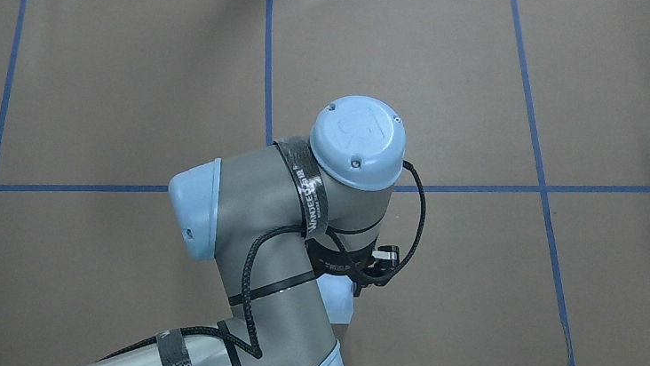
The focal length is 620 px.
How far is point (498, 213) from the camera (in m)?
0.892
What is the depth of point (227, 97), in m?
0.954
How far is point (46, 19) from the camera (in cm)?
98.7
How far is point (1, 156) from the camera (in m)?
0.911
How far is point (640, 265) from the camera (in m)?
0.863
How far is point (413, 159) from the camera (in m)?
0.921
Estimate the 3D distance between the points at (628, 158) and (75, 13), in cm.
89.1
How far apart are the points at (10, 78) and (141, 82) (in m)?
0.202
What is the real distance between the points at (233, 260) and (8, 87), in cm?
65.0
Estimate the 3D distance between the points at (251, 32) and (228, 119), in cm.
16.8
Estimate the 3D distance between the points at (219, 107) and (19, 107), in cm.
30.2
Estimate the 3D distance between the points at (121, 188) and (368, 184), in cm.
50.4
